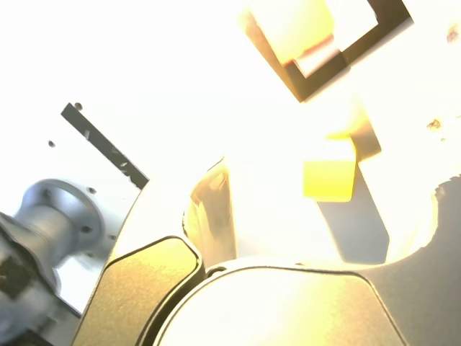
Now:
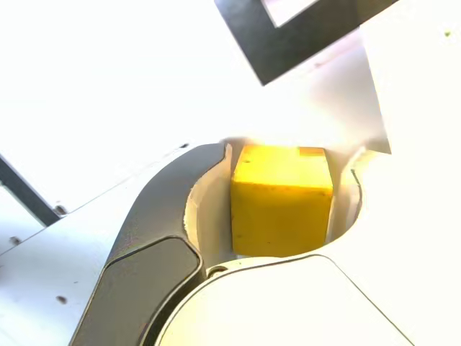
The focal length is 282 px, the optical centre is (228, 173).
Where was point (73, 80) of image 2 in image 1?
[188, 117]
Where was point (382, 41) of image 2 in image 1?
[362, 77]
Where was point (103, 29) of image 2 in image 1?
[207, 88]
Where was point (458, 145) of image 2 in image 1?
[415, 126]
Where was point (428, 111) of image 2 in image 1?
[394, 110]
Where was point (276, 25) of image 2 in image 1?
[304, 76]
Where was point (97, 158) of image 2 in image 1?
[201, 161]
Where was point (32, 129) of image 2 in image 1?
[160, 149]
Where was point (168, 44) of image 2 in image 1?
[244, 92]
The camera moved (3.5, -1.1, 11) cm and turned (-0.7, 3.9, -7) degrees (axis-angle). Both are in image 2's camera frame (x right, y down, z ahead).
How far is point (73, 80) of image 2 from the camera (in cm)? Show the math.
Same point in image 1: (188, 117)
Lens distortion: small
Corrected for the turn = (188, 117) rotated by (0.7, -3.9, 7) degrees = (176, 107)
Shift in x = 176 - 73 = 103 px
Pixels from centre = 176 - 228 = -52 px
Depth = (focal length * move right - pixels from centre * move ahead) / shift = (282 * 3.5 - (-52) * 11) / 103 = (987 - (-572)) / 103 = 1559 / 103 = 15.1 cm
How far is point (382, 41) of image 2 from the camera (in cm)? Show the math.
Same point in image 1: (362, 77)
Lens distortion: small
Corrected for the turn = (362, 77) rotated by (0.7, -3.9, 7) degrees = (350, 92)
Shift in y = 92 - 41 = 51 px
Pixels from centre = 92 - 173 = -81 px
Depth = (focal length * move down - pixels from centre * move ahead) / shift = (282 * (-1.1) - (-81) * 11) / 51 = (-310.2 - (-891)) / 51 = 580.8 / 51 = 11.4 cm
